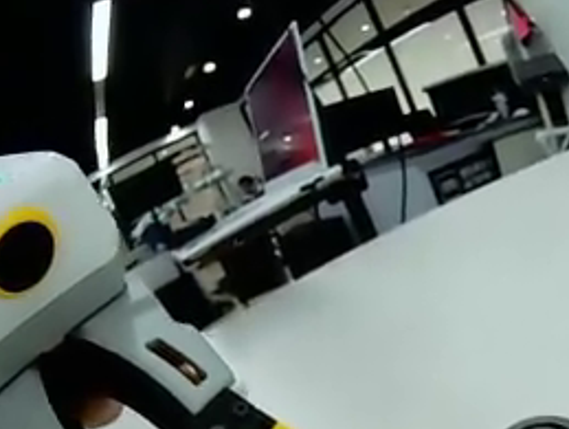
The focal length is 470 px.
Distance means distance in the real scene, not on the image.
[INFO] est. distance pixel (159, 203) to pixel (174, 421): 3.7 m.
[INFO] estimated 3D distance, pixel (99, 163) to pixel (73, 218): 5.7 m.
[INFO] range to pixel (447, 25): 3.6 m.
[INFO] estimated depth of pixel (539, 78): 2.1 m.
[INFO] pixel (466, 58) camera range: 3.5 m.
[INFO] lens-to-pixel (99, 163) distance: 5.3 m.
[INFO] pixel (159, 203) distance from viewpoint: 3.7 m.
